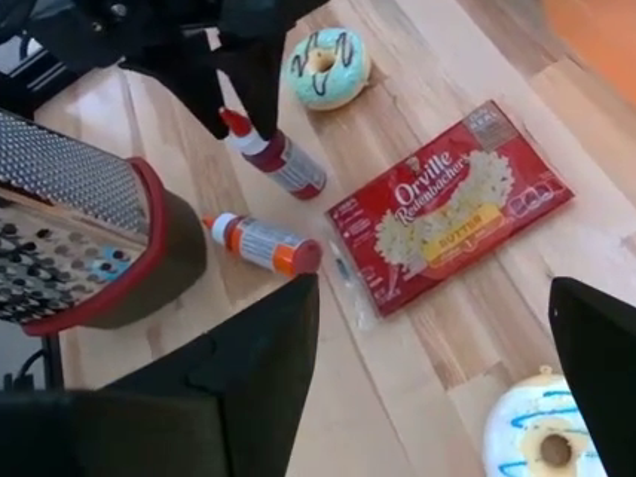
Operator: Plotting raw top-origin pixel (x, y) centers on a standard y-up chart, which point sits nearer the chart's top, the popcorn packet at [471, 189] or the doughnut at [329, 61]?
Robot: the popcorn packet
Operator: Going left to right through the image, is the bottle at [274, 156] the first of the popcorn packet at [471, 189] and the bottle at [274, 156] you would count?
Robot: yes
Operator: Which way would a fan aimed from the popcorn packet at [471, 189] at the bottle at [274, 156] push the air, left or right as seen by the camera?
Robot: left
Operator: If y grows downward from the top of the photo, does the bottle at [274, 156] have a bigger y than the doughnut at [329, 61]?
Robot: yes
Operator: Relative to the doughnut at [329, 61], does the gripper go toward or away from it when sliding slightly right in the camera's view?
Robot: away from
